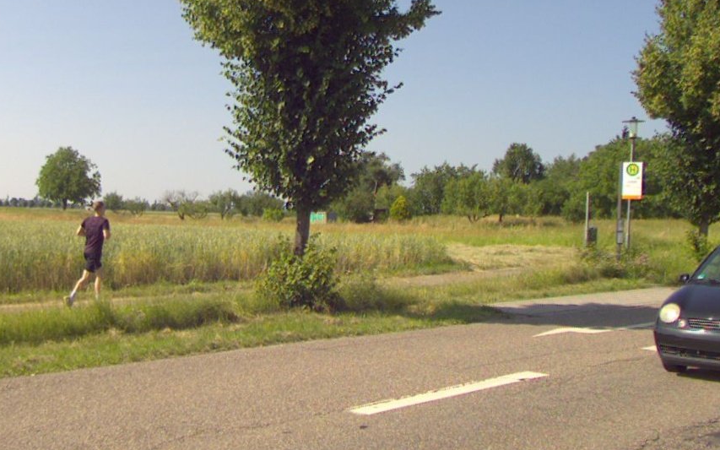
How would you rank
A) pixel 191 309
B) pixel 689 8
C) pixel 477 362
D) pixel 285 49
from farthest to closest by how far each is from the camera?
pixel 689 8 > pixel 285 49 > pixel 191 309 > pixel 477 362

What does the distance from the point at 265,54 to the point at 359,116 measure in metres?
1.90

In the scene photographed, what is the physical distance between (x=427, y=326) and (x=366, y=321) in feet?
3.23

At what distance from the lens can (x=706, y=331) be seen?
30.6 ft

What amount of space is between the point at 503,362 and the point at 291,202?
6079 mm

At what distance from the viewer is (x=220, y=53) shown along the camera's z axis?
619 inches

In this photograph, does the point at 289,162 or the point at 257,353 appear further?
the point at 289,162

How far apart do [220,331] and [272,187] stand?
11.7 feet

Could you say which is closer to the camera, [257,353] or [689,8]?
[257,353]

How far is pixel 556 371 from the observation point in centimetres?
936

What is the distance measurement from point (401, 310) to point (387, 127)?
321 cm

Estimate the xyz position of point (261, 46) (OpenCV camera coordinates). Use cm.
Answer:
(-164, -285, 1389)

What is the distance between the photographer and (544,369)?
9.49 meters

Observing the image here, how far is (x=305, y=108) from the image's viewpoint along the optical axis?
46.0 ft

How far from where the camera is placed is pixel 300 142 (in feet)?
46.5

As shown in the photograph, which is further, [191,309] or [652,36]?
[652,36]

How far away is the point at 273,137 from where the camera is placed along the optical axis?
46.6ft

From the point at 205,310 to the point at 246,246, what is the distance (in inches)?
329

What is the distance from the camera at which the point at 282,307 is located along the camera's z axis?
14421mm

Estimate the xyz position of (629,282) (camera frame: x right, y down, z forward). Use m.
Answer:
(6.84, 1.45, 23.95)

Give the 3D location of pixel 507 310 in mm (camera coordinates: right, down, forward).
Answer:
(2678, 1544, 16707)

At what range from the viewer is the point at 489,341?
38.5 feet

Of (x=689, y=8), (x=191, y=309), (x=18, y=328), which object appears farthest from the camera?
(x=689, y=8)
